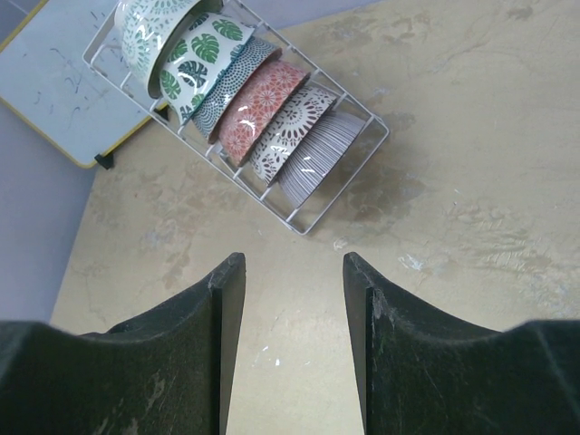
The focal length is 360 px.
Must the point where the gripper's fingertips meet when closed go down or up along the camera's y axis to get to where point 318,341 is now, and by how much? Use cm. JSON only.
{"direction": "down", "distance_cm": 11.0}

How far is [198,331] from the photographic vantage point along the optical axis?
0.080m

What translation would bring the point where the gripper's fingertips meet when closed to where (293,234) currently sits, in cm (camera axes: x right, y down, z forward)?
(-0.2, -0.1, 28.1)

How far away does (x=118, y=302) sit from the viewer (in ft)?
1.817

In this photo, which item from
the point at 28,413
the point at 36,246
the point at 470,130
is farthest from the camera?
the point at 36,246

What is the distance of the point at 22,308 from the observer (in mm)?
624

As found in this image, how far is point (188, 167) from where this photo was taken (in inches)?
22.11

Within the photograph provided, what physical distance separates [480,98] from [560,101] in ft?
0.227

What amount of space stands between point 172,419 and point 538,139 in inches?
14.98

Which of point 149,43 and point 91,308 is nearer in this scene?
point 149,43

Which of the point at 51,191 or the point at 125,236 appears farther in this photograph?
the point at 51,191

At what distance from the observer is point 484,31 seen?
15.22 inches

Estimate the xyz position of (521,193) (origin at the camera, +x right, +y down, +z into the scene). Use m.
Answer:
(0.207, -0.026, 0.324)

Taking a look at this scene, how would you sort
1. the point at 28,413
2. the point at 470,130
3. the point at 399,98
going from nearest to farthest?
the point at 28,413 → the point at 470,130 → the point at 399,98

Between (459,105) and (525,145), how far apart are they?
0.259 feet

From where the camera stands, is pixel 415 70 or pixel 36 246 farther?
pixel 36 246

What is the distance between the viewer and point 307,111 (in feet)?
1.015

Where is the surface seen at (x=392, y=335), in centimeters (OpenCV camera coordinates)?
(2.0, 2.4, 7.5)

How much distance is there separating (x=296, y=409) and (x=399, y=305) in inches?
13.03

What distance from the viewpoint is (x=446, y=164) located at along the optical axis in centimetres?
36.5

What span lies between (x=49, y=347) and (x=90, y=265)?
0.675 meters

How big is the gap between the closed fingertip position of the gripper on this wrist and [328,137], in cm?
18.9

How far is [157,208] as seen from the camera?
22.49 inches

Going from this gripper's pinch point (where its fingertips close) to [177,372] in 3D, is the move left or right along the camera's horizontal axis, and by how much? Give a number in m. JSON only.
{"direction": "left", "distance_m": 0.021}

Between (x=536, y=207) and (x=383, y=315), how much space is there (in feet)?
0.998

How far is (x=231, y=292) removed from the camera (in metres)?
0.115

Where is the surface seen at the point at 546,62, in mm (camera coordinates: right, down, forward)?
(246, -158, 346)
